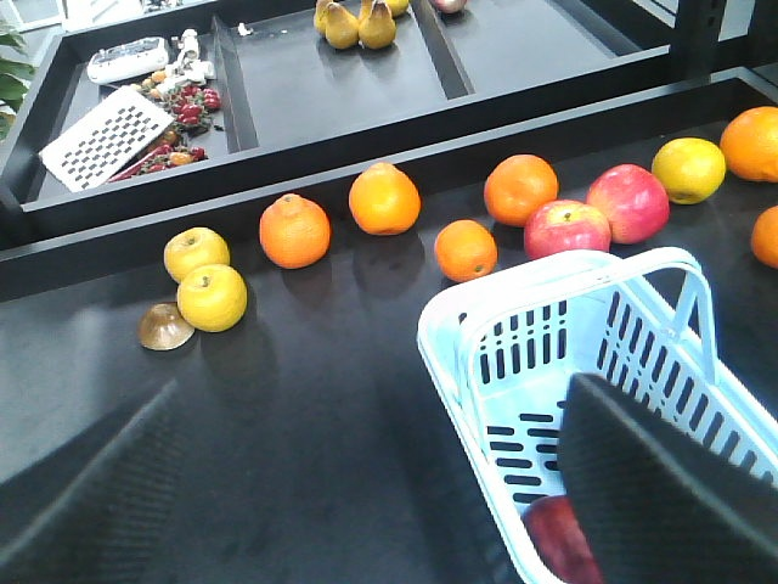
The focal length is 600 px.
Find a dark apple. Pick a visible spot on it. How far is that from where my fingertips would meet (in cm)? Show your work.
Where the fingertips would meet: pixel (376, 417), depth ≈ 12.0 cm
Dark apple: pixel (561, 225), depth ≈ 66.3 cm
Forward = object depth − fingertip depth = 66.3 − 12.0 = 54.3 cm
Right of the fingertips ≈ 20.4 cm
Down from the fingertips ≈ -7.5 cm
Total distance = √(forward² + right² + down²) = √(54.3² + 20.4² + (-7.5)²) = 58.5 cm
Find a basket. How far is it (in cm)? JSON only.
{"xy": [506, 335], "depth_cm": 56.7}
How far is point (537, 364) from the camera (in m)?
0.605
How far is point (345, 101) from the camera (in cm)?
109.7
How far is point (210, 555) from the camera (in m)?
0.543
